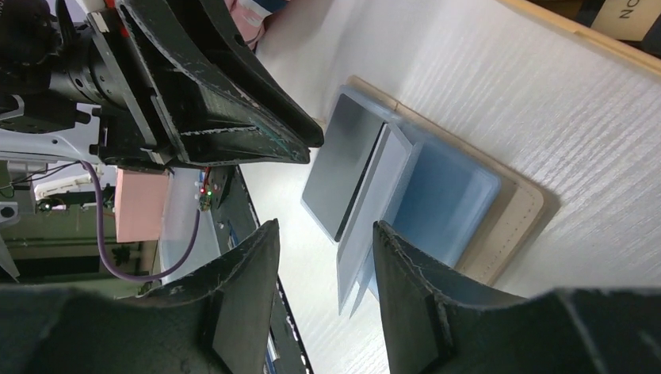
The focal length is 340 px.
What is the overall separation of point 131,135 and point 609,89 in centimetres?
46.0

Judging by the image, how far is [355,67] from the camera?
0.240 metres

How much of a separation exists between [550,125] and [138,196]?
953 millimetres

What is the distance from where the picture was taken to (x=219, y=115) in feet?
0.683

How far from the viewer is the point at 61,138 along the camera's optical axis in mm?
386

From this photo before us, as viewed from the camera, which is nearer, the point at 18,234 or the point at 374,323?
the point at 374,323

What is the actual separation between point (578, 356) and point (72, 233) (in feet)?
19.329

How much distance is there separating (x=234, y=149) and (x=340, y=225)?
85 mm

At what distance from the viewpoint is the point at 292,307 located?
300 millimetres

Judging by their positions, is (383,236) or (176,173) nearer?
(383,236)

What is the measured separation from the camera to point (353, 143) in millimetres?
215

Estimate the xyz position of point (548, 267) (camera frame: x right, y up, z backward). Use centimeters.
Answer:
(8.3, -3.1, -13.0)

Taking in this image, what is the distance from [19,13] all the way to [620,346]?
278mm

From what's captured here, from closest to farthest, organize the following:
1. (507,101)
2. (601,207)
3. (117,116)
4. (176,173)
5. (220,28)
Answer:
(601,207)
(507,101)
(220,28)
(117,116)
(176,173)

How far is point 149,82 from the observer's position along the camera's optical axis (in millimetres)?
196

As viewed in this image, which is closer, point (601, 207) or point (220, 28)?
point (601, 207)

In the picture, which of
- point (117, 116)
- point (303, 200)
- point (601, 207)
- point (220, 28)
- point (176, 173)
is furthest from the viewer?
point (176, 173)

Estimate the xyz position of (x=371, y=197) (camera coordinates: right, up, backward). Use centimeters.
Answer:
(2.4, -0.6, -20.2)

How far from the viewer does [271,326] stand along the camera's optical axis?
33.3 cm

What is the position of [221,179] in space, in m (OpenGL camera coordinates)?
(-0.148, 0.010, -0.463)

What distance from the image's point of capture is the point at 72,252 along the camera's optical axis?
4702 mm

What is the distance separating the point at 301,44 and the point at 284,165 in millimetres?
111

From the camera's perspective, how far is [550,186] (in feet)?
0.431
